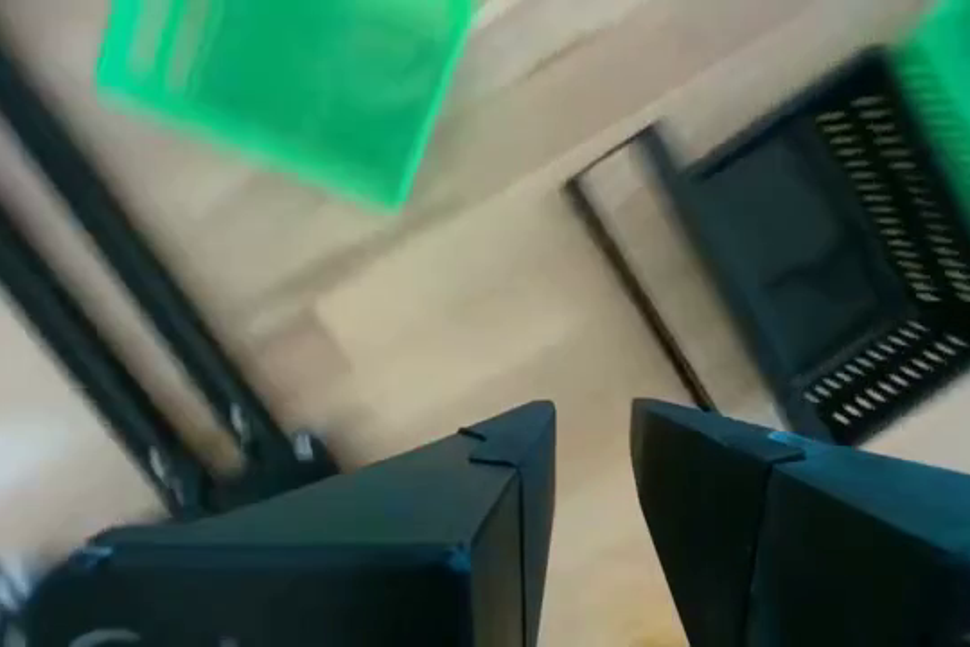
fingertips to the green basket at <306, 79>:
left: 13.7 cm / up: 7.6 cm / forward: 25.3 cm
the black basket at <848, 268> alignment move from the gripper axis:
right: 17.5 cm / down: 2.8 cm
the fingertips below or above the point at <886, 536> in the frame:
above
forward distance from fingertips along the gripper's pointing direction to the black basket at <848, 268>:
23.6 cm
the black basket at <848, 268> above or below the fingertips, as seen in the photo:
above
